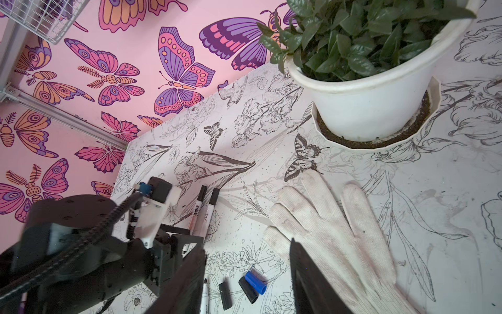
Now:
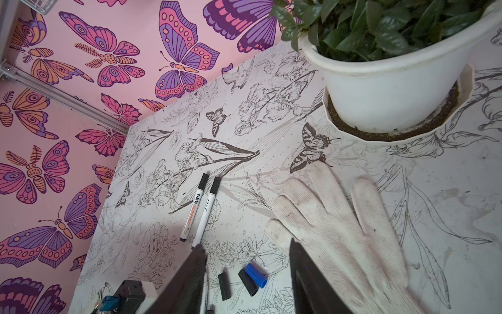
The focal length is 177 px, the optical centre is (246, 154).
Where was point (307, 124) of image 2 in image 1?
[298, 135]
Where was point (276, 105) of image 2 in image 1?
[269, 118]
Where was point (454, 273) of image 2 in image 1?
[436, 268]
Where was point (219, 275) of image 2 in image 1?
[219, 285]
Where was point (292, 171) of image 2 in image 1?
[286, 180]
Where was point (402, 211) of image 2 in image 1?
[388, 212]
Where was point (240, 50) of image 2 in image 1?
[234, 68]
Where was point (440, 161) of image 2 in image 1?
[418, 165]
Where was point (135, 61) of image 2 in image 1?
[135, 81]
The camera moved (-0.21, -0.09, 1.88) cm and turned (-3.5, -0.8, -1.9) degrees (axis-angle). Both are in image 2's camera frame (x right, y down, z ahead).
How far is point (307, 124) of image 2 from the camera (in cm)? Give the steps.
Same point in image 1: (298, 135)
Lens distortion: small
With the camera's turn undone = (298, 135) rotated by (3.5, 0.8, 1.9) degrees = (302, 126)
Parallax in x = 302 - 307 = -5 px, too small to triangulate
Depth ≈ 31.9 cm
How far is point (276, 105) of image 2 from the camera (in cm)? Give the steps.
Same point in image 1: (269, 118)
Lens distortion: small
With the camera's turn undone = (269, 118) rotated by (3.5, 0.8, 1.9) degrees = (273, 107)
Parallax in x = 273 - 276 = -3 px, too small to triangulate
Depth ≈ 37.5 cm
